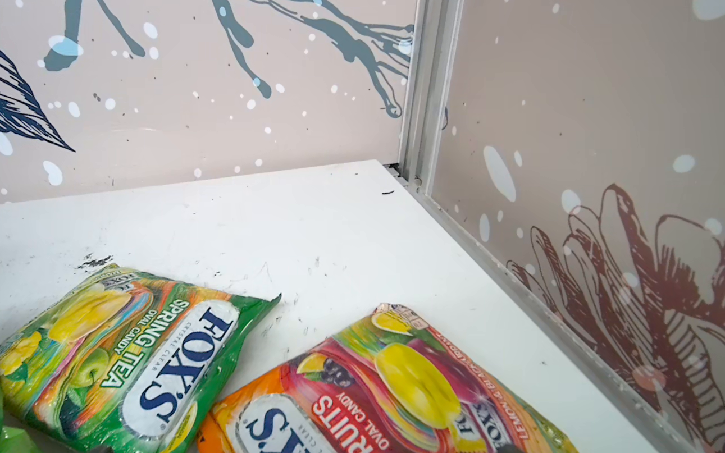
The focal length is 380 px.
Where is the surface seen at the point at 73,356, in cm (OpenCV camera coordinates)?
(-16.9, 7.1, 19.3)

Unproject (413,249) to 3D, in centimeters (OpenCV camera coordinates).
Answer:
(4.5, 2.1, 36.7)

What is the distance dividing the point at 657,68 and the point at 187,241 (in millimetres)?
373

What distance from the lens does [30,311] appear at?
257mm

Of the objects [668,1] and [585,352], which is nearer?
[668,1]

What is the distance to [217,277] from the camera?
31.0cm

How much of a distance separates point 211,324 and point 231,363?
3.5cm

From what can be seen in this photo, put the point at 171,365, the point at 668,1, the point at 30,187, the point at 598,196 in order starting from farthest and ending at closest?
the point at 30,187 → the point at 598,196 → the point at 668,1 → the point at 171,365

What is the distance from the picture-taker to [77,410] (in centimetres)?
17.4

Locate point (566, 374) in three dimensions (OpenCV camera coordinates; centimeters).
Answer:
(13.0, 9.1, 26.7)

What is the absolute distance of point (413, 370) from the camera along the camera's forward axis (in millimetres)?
211

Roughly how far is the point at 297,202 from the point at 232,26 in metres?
0.19

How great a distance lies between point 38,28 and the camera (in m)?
0.34

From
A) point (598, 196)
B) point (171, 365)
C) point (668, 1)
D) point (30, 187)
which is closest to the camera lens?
point (171, 365)

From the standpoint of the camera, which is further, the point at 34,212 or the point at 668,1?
the point at 34,212

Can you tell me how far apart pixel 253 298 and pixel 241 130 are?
262 millimetres

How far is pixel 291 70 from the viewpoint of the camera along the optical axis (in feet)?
1.50

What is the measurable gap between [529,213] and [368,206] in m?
0.15

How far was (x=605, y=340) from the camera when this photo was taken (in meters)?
0.34

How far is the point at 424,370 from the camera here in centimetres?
21.2

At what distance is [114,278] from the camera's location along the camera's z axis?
256 mm

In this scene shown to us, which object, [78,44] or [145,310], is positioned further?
[78,44]

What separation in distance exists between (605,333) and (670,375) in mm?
48
